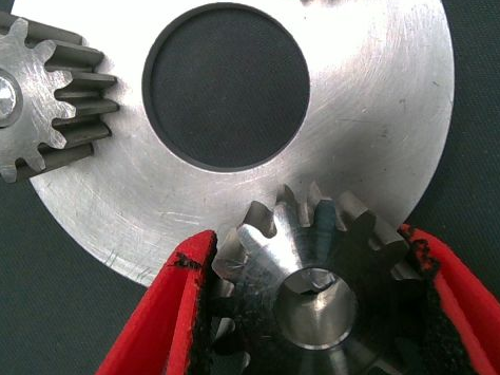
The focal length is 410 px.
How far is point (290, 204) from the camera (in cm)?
8.3
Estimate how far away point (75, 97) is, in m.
0.106
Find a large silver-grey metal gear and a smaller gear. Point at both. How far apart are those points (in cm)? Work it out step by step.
Large silver-grey metal gear: at (18, 102), depth ≈ 10.0 cm
Smaller gear: at (318, 279), depth ≈ 8.6 cm
Offset in the image plane ≈ 8.2 cm
Depth offset = 10.0 − 8.6 = 1.4 cm
Distance = √(offset in the image plane² + depth offset²) = √(8.2² + 1.4²) = 8.3 cm
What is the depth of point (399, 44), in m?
0.120
